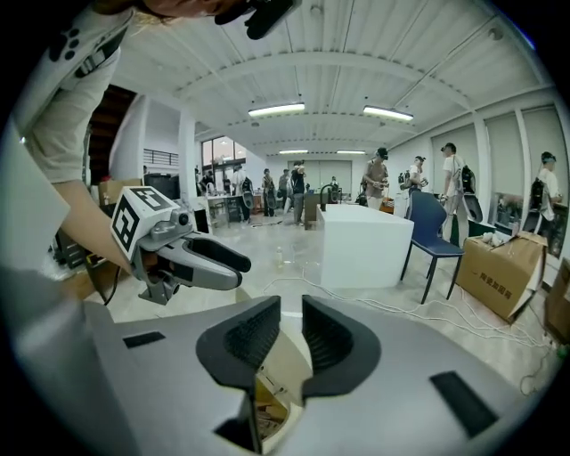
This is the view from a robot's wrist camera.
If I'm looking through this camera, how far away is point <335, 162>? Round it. 4.60 metres
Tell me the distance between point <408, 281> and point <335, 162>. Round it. 4.74 metres
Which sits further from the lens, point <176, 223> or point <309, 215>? point <309, 215>
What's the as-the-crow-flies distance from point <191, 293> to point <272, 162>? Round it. 5.05 metres
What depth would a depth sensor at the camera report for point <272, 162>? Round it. 4.90 metres
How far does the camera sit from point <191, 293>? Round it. 0.99 metres
